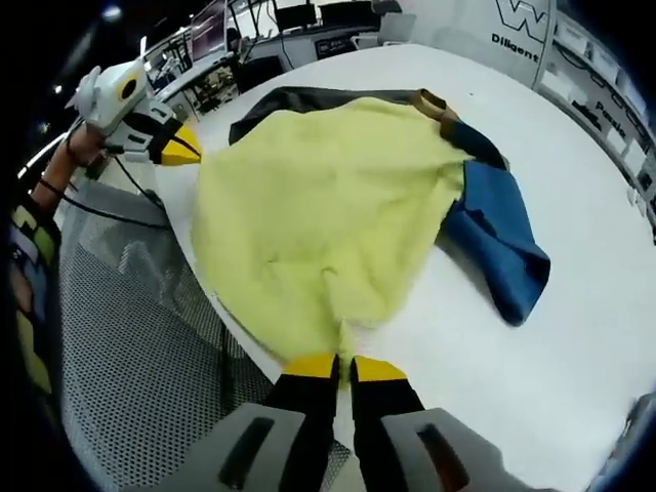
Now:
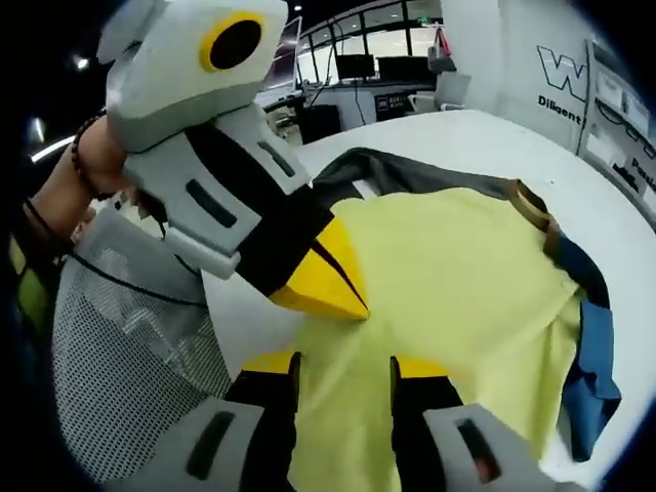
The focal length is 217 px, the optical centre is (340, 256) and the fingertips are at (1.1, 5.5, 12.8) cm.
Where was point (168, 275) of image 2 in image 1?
[140, 211]
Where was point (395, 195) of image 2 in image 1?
[305, 114]
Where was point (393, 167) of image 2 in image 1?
[306, 96]
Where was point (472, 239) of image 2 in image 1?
[365, 131]
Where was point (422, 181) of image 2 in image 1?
[329, 100]
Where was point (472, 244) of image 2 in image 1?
[365, 134]
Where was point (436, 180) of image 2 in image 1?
[342, 98]
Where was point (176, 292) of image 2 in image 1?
[147, 219]
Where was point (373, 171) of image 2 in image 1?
[291, 102]
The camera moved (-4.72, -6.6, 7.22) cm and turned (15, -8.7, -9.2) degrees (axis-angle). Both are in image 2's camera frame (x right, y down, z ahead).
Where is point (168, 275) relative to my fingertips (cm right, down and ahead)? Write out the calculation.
Same point in image 1: (140, 211)
Lens distortion: too large to triangulate
Depth by eye ≈ 18.9 cm
Right of the camera ≈ -19.6 cm
Down from the camera ≈ 2.1 cm
From the fingertips = (right, down, depth) - fingertips = (-19.6, 2.1, 18.9) - (1.1, 5.5, 12.8) = (-20.7, -3.4, 6.1) cm
Between the fingers? no
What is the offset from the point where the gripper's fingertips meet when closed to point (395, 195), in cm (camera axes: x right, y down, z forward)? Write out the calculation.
Same point in image 1: (305, 114)
Lens distortion: too large to triangulate
Depth by eye ≈ 26.5 cm
Right of the camera ≈ 7.0 cm
Down from the camera ≈ -7.9 cm
From the fingertips = (right, down, depth) - fingertips = (7.0, -7.9, 26.5) - (1.1, 5.5, 12.8) = (5.9, -13.4, 13.7) cm
Between the fingers? no
